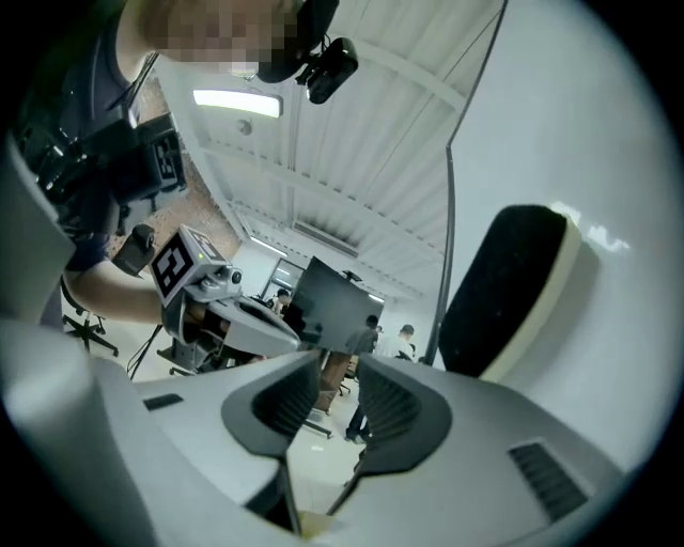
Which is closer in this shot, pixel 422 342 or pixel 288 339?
pixel 288 339

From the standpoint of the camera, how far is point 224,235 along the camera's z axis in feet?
12.62

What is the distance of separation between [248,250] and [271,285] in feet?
4.08

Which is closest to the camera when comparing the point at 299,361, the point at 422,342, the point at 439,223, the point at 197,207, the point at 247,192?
the point at 299,361

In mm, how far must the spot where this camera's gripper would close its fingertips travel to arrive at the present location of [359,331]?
1835

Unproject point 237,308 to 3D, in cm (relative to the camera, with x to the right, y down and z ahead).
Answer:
(-11.9, 4.2, 16.5)

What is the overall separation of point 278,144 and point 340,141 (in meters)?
0.91

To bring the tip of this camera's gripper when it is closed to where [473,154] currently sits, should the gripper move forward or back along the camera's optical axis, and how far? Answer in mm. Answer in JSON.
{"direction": "forward", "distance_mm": 60}

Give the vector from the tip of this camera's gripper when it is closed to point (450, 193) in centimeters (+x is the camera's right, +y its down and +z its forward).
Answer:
(20.5, -19.5, 13.7)

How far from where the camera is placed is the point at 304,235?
3.10 m

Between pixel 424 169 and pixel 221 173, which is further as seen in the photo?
pixel 221 173

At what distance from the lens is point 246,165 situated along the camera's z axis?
202.5 cm

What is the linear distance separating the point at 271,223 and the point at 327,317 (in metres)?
2.92

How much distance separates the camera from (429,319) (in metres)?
3.71

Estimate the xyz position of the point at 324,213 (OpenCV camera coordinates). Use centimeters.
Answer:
(-30.9, -108.2, 286.0)

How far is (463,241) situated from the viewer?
16.4cm

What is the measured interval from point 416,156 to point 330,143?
0.96 meters

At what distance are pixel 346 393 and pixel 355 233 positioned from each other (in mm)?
3265

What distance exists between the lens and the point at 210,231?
3171mm

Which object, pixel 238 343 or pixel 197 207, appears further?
pixel 197 207

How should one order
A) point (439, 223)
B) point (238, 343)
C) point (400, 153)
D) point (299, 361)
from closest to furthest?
point (299, 361)
point (238, 343)
point (400, 153)
point (439, 223)

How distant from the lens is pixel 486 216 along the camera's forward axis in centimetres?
12.6

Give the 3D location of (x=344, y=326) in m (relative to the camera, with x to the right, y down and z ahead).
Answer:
(0.037, 0.575, 1.647)

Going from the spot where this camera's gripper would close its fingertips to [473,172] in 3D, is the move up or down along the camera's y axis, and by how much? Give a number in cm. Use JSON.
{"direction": "up", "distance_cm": 19.0}

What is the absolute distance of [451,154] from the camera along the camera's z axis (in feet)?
0.90

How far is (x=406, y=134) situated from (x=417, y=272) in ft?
9.58

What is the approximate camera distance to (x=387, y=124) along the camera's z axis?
3.856 feet
